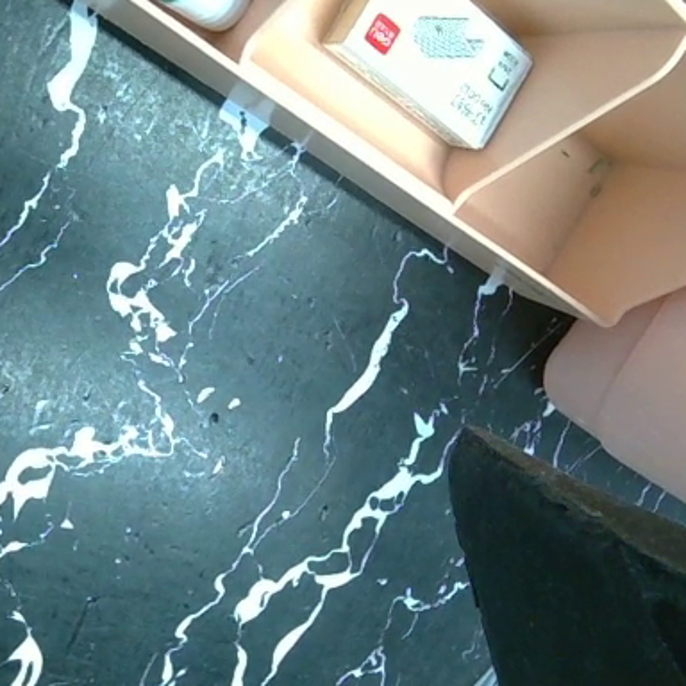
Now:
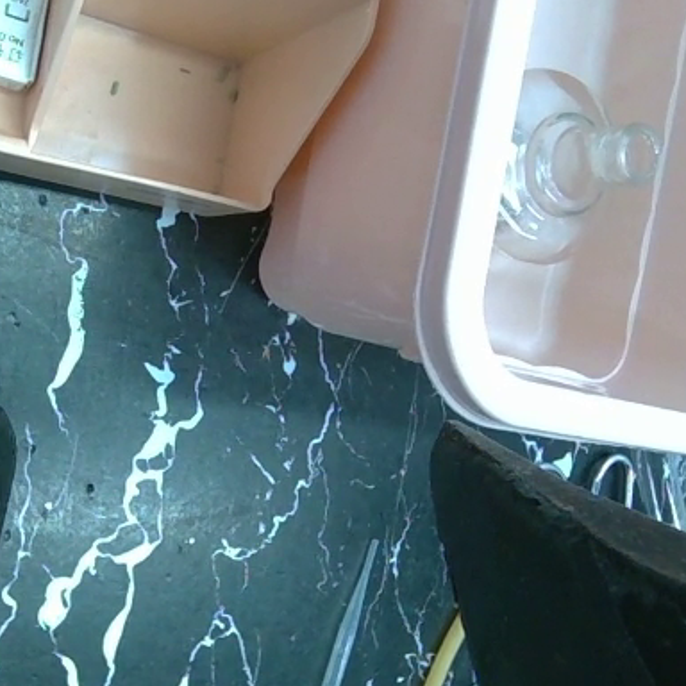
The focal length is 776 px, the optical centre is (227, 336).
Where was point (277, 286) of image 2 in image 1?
[561, 385]
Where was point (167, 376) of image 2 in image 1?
[427, 430]
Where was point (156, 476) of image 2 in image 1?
[380, 516]
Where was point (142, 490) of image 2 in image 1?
[364, 525]
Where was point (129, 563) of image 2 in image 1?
[326, 585]
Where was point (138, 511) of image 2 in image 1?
[353, 543]
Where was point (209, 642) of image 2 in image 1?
[358, 673]
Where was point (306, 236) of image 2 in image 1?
[642, 369]
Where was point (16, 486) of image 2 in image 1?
[267, 489]
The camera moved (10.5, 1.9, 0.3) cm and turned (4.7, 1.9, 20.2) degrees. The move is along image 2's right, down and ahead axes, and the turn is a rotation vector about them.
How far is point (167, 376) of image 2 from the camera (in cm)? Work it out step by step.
Same point in image 1: (427, 430)
Lens distortion: small
Corrected for the turn = (427, 430) rotated by (-4.7, -1.9, -20.2) degrees = (433, 422)
Disparity in x = 433 − 167 = 266 px
Pixels from centre = 433 − 227 = 206 px
Depth = (focal length × move right − pixels from centre × move ahead) ÷ disparity = (776 × 10.5 − 206 × 0.3) ÷ 266 = (8148 − 61.8) ÷ 266 = 8086.2 ÷ 266 = 30.4 cm
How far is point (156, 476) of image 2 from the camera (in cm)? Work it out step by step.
Same point in image 1: (380, 516)
Lens distortion: small
Corrected for the turn = (380, 516) rotated by (-4.7, -1.9, -20.2) degrees = (421, 521)
Disparity in x = 421 − 156 = 265 px
Pixels from centre = 421 − 227 = 194 px
Depth = (focal length × move right − pixels from centre × move ahead) ÷ disparity = (776 × 10.5 − 194 × 0.3) ÷ 265 = (8148 − 58.2) ÷ 265 = 8089.8 ÷ 265 = 30.5 cm
